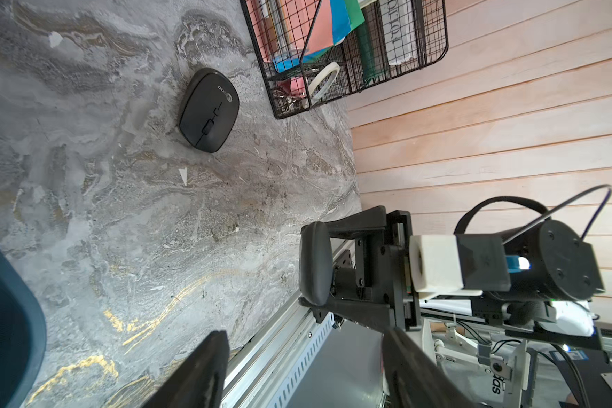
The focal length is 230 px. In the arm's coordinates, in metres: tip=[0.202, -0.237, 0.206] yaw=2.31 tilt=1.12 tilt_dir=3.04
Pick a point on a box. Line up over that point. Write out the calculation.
Box: at (315, 265)
Spot straight below the gripper: (115, 290)
Offset right in the picture ≈ 0.049 m
Offset up in the picture ≈ 0.023 m
Picture right, in the arm's axes = (cos(yaw), sin(yaw)) = (cos(2.31), sin(2.31)) = (-0.674, 0.739)
Picture up, in the arm's axes = (-sin(yaw), cos(yaw)) = (-0.739, -0.674)
Move = offset right * picture right + offset up * picture up = 0.049 * (-0.674, 0.739) + 0.023 * (-0.739, -0.674) = (-0.050, 0.021) m
Target = tip + move = (0.202, -0.237) + (-0.050, 0.021) = (0.152, -0.216) m
Length of the move = sqrt((-0.050)^2 + 0.021^2) = 0.054 m
Lined up before the move (within 0.02 m)? 0.054 >= 0.02, so no
